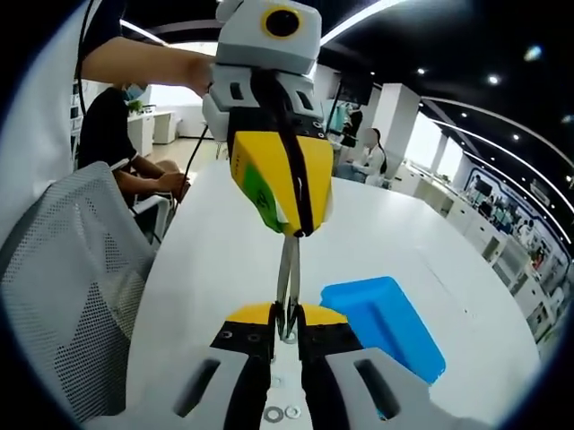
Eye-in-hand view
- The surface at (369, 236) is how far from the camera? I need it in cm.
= 42.5
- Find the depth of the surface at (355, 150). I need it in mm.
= 2157
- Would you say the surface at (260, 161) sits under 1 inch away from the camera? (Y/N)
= N
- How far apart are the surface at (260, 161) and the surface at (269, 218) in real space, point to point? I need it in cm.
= 2.4
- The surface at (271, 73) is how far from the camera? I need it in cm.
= 11.1
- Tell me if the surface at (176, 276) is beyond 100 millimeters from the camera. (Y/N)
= Y
